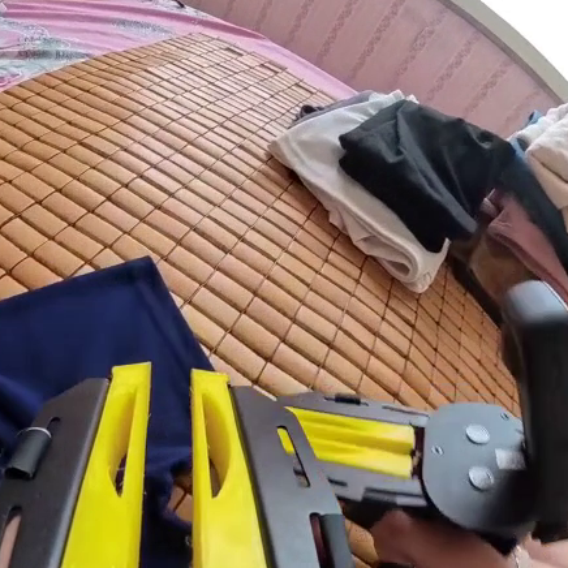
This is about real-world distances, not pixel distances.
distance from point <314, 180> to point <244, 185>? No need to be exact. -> Approximately 0.08 m
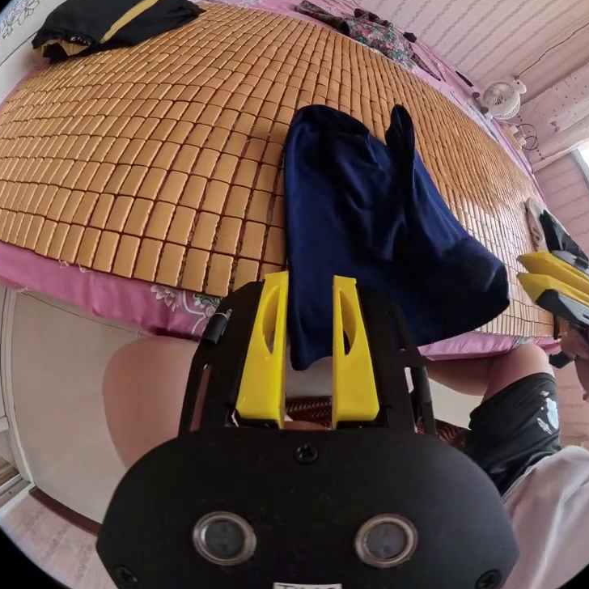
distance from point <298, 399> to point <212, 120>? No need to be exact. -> Approximately 0.69 m
